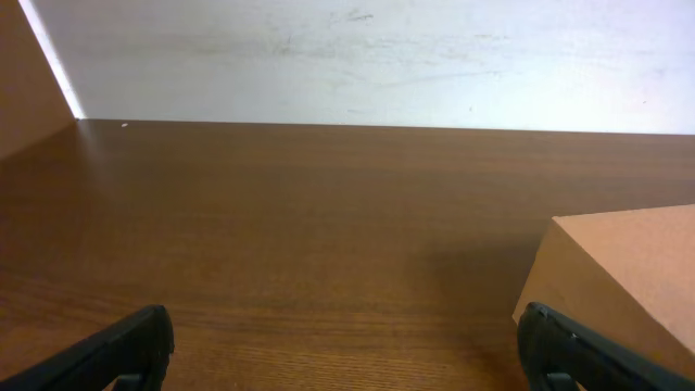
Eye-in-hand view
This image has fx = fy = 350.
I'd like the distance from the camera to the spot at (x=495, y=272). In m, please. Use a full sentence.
The spot at (x=495, y=272) lies at roughly 0.32 m from the camera.
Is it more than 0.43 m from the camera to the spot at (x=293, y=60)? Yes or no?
yes
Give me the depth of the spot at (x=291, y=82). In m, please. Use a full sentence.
From the lens, the spot at (x=291, y=82) is about 0.58 m away.
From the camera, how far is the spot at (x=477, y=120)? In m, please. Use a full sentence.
Relative to the camera, the spot at (x=477, y=120) sits at a depth of 0.59 m.
